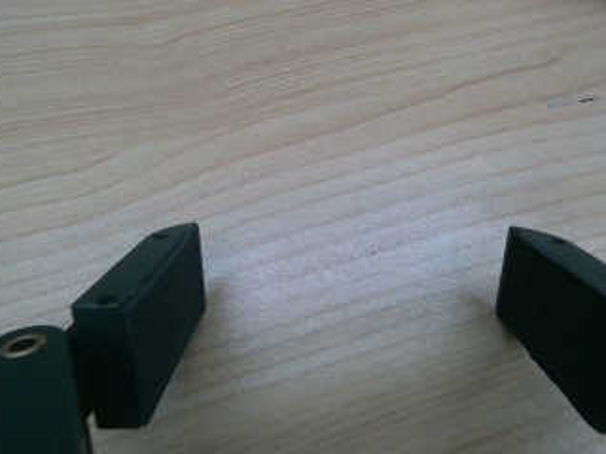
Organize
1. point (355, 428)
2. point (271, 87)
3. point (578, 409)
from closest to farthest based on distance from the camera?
point (578, 409), point (355, 428), point (271, 87)

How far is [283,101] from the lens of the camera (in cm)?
14.0

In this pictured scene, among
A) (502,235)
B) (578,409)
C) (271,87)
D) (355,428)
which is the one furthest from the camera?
(271,87)

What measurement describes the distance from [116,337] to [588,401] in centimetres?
7.8

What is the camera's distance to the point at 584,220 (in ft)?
0.39

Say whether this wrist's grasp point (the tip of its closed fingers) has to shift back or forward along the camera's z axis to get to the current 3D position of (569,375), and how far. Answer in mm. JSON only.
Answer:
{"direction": "back", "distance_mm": 41}

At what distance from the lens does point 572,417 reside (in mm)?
95

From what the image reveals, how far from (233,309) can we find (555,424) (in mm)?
82

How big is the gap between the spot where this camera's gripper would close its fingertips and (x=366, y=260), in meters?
0.006

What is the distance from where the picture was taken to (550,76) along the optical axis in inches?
5.69

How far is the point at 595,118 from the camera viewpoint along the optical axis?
0.445ft

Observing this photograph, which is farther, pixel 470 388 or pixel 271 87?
pixel 271 87

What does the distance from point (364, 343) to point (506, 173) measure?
70 mm

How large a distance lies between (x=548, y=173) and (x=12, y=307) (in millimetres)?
158

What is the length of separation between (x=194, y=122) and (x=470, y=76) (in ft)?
0.32

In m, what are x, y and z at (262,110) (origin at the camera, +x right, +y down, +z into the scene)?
(-0.014, -0.039, 0.138)

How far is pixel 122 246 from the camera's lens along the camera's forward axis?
0.12 metres

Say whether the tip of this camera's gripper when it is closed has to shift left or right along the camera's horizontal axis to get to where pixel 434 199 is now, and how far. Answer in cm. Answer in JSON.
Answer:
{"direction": "right", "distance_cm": 2.7}

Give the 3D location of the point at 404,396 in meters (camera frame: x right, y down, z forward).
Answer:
(0.025, 0.041, 0.099)

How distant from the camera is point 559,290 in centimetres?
7.3

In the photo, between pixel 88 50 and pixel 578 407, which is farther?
pixel 88 50

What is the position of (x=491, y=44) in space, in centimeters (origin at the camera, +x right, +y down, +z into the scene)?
(7.1, -6.9, 15.2)

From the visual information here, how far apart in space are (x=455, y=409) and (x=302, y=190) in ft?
0.23

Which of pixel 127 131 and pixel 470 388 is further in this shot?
pixel 127 131

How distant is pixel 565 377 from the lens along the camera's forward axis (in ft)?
0.24

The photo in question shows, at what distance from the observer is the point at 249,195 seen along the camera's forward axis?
0.12 m

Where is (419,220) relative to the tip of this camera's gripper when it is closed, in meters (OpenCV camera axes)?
(0.022, -0.009, 0.006)
